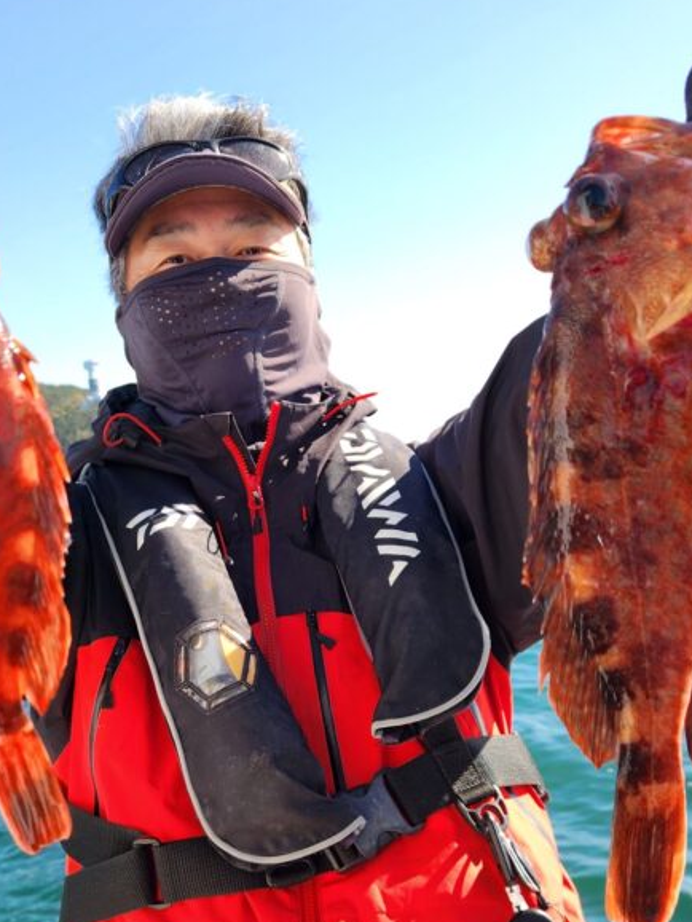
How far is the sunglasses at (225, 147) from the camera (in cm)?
93.0
